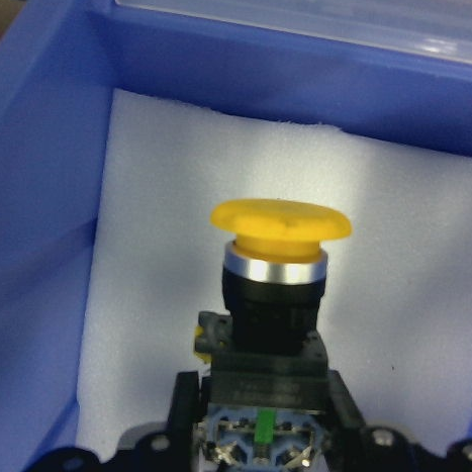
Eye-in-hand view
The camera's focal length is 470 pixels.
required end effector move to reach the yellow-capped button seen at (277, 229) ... Right 0.004 meters, up 0.061 meters, back 0.024 meters.
